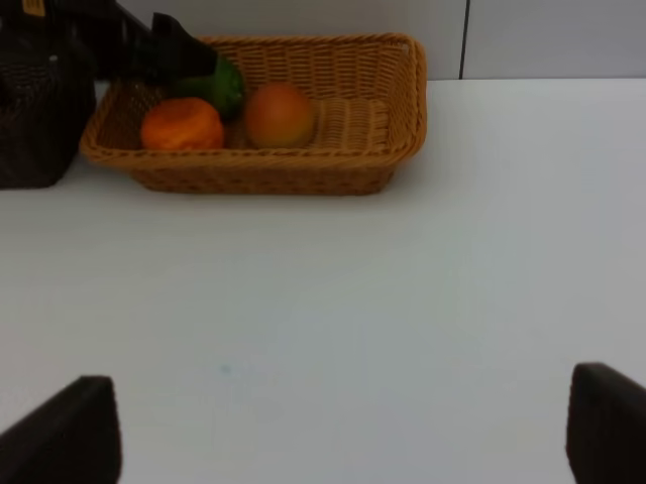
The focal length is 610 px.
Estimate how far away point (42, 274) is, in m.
0.52
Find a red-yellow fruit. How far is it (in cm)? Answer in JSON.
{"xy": [279, 113], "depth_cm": 55.4}
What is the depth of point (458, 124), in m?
0.61
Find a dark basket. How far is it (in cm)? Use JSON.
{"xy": [47, 100], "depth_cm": 53.5}
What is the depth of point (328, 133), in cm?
60.7
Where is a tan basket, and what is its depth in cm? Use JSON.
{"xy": [364, 81], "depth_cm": 62.8}
